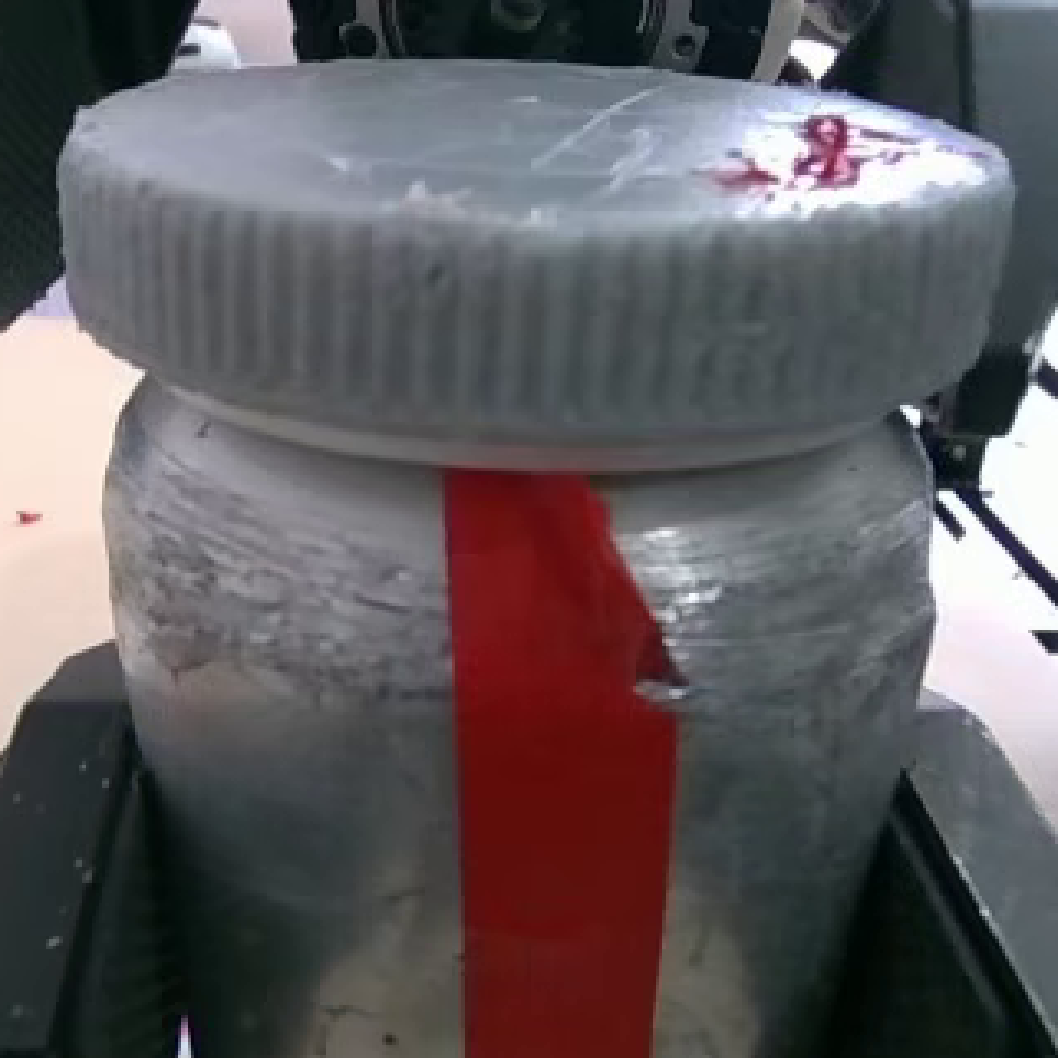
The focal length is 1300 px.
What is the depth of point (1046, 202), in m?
0.075
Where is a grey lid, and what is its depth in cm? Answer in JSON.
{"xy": [456, 252], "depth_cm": 5.4}
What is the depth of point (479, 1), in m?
0.128
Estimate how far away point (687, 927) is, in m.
0.065
